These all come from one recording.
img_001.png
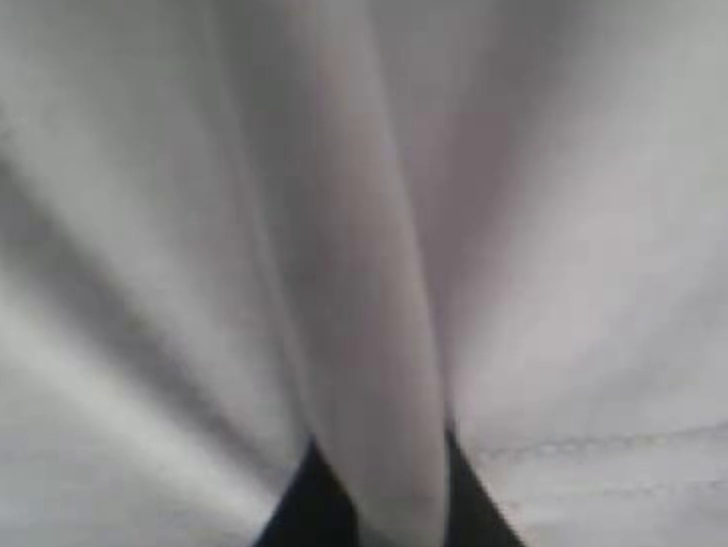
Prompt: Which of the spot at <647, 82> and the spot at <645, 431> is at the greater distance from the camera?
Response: the spot at <645, 431>

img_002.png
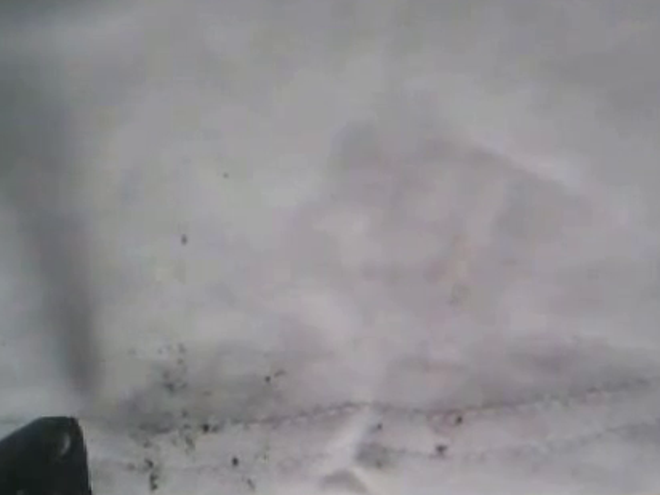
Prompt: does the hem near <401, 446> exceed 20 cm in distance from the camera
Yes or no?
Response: no

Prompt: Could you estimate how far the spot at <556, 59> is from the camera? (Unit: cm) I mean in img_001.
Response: approx. 10.5 cm

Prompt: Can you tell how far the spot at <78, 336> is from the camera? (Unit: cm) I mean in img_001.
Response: approx. 12.1 cm

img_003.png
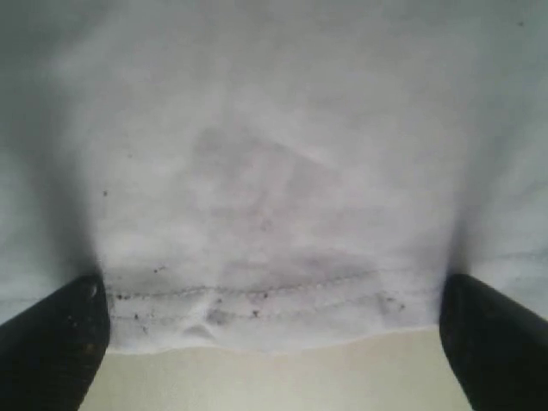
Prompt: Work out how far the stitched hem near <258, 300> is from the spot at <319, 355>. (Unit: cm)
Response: approx. 2.7 cm

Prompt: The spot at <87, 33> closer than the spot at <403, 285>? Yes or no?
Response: yes

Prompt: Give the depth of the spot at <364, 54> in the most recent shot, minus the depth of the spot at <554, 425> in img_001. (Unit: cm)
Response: -2.3 cm

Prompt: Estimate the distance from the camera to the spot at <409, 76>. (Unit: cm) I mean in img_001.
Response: approx. 10.5 cm

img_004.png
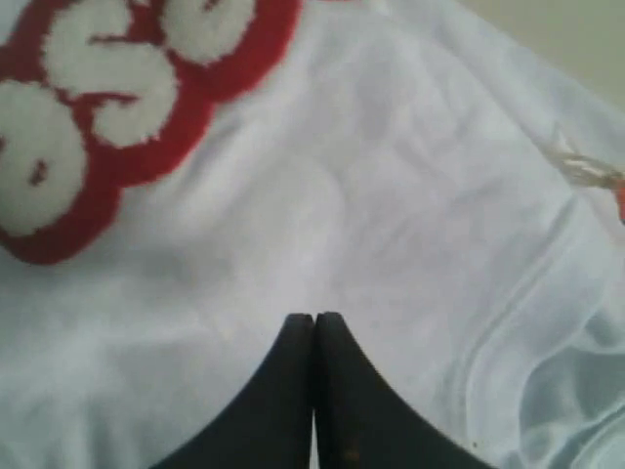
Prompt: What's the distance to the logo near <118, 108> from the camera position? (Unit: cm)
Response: approx. 17.9 cm

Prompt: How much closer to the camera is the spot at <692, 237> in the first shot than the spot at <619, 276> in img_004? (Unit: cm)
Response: 6.6 cm

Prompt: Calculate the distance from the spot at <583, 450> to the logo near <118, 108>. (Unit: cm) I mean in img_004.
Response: approx. 21.4 cm

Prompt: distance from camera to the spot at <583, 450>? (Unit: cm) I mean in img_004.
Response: approx. 18.0 cm

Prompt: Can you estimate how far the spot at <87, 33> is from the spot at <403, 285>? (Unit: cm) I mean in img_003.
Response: approx. 10.6 cm

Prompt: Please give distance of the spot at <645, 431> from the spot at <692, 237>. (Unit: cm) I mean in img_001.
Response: approx. 2.7 cm

